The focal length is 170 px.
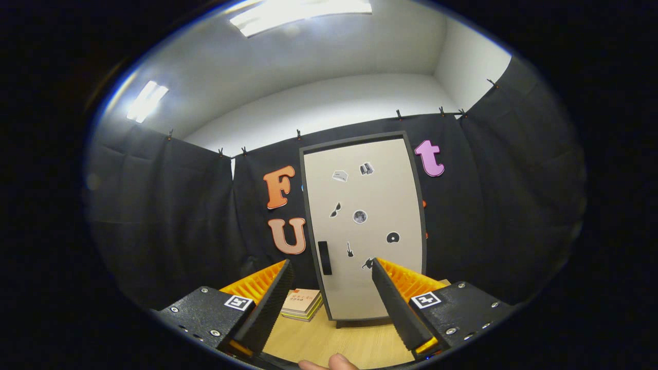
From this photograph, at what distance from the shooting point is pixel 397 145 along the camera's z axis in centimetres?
41.2

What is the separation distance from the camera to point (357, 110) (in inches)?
52.71

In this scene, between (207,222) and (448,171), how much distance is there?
160.4 centimetres

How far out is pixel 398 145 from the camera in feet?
1.35

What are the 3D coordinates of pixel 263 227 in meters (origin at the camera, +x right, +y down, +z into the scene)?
(-0.477, 0.282, 1.054)

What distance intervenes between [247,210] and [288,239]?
376 mm

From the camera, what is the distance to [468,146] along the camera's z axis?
84.6 centimetres

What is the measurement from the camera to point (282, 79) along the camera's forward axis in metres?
1.35

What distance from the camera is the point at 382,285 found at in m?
0.11

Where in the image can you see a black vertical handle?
[324, 257]

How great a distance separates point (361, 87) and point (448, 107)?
0.95m

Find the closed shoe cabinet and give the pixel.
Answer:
(364,226)

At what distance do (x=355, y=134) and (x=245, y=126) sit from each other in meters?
1.21

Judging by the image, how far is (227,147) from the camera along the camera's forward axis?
1.45 meters

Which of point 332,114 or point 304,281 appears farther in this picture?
point 332,114

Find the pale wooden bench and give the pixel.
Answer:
(329, 341)

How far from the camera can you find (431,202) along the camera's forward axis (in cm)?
92.7

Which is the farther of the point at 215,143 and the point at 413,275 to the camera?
the point at 215,143

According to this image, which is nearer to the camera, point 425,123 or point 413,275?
point 413,275

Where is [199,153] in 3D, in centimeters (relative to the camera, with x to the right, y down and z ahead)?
(-92.0, -30.1, 85.2)
